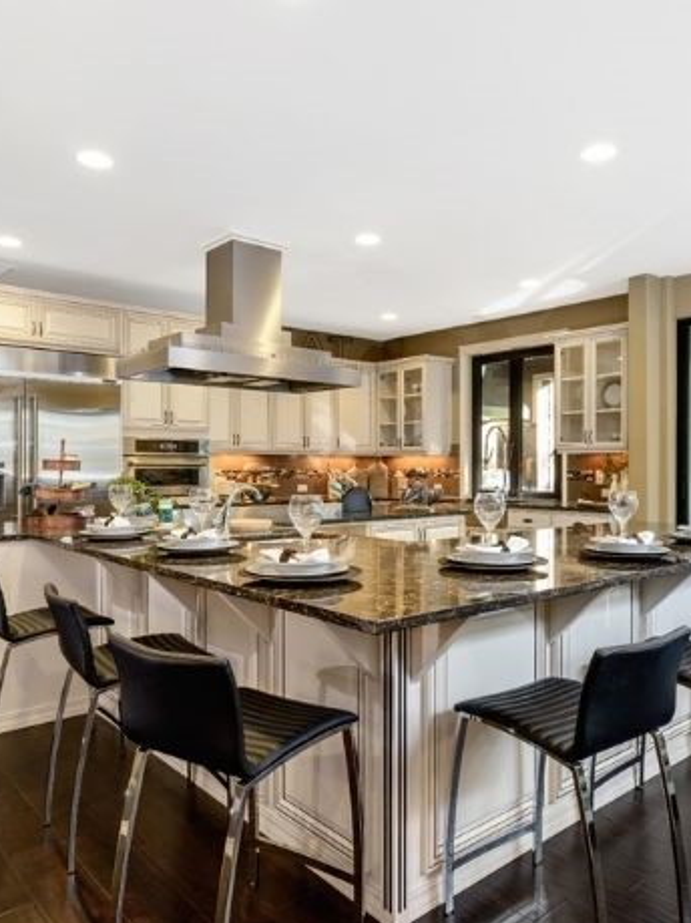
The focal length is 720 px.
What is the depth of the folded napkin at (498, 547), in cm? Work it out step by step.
Edge pixels: (455, 548), (531, 548)
Actual size ≈ 25.1 cm
Size in the image = 531 - 455 = 76 px
Distance from the camera = focal length * actual size / size in the image = 720 * 25.1 / 76 = 237.8 cm
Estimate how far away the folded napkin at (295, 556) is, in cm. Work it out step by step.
Edge pixels: (260, 556), (331, 555)
Actual size ≈ 21.4 cm
Size in the image = sqrt((331 - 260)^2 + (556 - 555)^2) = 71 px
Distance from the camera = focal length * actual size / size in the image = 720 * 21.4 / 71 = 217.0 cm
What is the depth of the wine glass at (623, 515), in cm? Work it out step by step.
Edge pixels: (623, 489), (623, 536)
Actual size ≈ 19.5 cm
Size in the image = 536 - 489 = 47 px
Distance from the camera = focal length * actual size / size in the image = 720 * 19.5 / 47 = 298.7 cm
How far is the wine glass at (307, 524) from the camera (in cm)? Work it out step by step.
Edge pixels: (305, 493), (305, 547)
Actual size ≈ 18.3 cm
Size in the image = 547 - 493 = 54 px
Distance from the camera = focal length * actual size / size in the image = 720 * 18.3 / 54 = 244.0 cm
